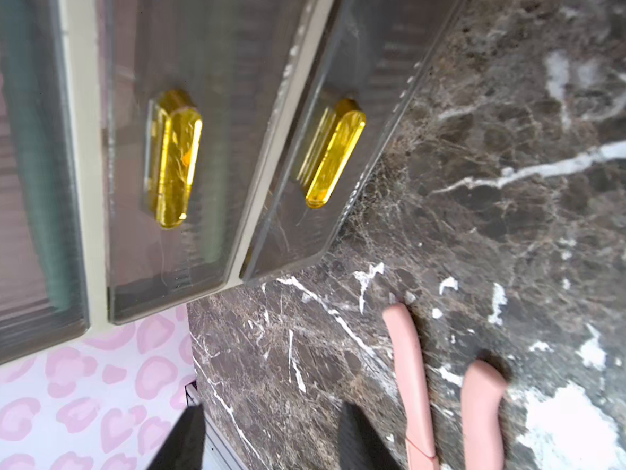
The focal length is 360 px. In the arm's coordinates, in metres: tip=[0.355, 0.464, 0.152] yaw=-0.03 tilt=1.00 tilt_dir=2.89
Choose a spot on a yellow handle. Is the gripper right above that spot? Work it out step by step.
Yellow handle: pixel (341, 126)
Where the gripper would land: (512, 295)
Gap right in the image ≈ -0.047 m
Gap up in the image ≈ 0.072 m
Image right, in the arm's axes = (cos(yaw), sin(yaw)) = (cos(-0.03), sin(-0.03)) = (1.000, -0.030)
Image up, in the arm's axes = (-sin(yaw), cos(yaw)) = (0.030, 1.000)
Move = gap right × image right + gap up × image up = -0.047 × (1.000, -0.030) + 0.072 × (0.030, 1.000) = (-0.045, 0.073) m
Target = tip + move = (0.355, 0.464) + (-0.045, 0.073) = (0.310, 0.537) m
Length of the move = √((-0.045)² + 0.073²) = 0.086 m
Lined up (within 0.02 m)? 0.086 ≥ 0.02, so no
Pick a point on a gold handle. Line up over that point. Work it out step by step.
Gold handle: pixel (174, 133)
Where the gripper would land: (512, 295)
Gap right in the image ≈ -0.046 m
Gap up in the image ≈ 0.070 m
Image right, in the arm's axes = (cos(yaw), sin(yaw)) = (cos(-0.03), sin(-0.03)) = (1.000, -0.030)
Image up, in the arm's axes = (-sin(yaw), cos(yaw)) = (0.030, 1.000)
Move = gap right × image right + gap up × image up = -0.046 × (1.000, -0.030) + 0.070 × (0.030, 1.000) = (-0.044, 0.071) m
Target = tip + move = (0.355, 0.464) + (-0.044, 0.071) = (0.311, 0.535) m
Length of the move = √((-0.044)² + 0.071²) = 0.084 m
Already lined up (within 0.02 m)? 0.084 ≥ 0.02, so no
